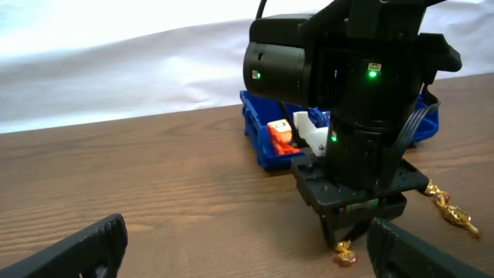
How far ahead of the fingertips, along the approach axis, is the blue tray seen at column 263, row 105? 406 mm
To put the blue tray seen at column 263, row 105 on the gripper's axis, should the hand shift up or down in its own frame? Down
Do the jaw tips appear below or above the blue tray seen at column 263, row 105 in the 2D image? Below
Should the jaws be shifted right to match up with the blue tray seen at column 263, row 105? Yes
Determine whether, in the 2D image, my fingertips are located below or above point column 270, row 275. Above
